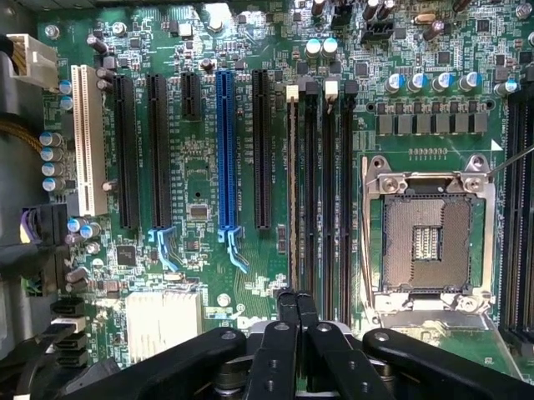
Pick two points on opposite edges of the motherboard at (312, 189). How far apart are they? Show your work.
True span: about 27.9 cm
Opposite edges: (45, 189), (525, 189)
Span in the image = 525 - 45 = 480 px
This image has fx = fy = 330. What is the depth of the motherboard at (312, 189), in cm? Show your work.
Depth = focal length * true span / span in the image = 330 * 27.9 / 480 = 19.2 cm
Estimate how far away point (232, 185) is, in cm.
19.4
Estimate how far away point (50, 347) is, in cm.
20.2
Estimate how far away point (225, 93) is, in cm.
18.5
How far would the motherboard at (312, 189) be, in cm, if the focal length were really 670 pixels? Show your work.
Depth = focal length * true span / span in the image = 670 * 27.9 / 480 = 38.9 cm
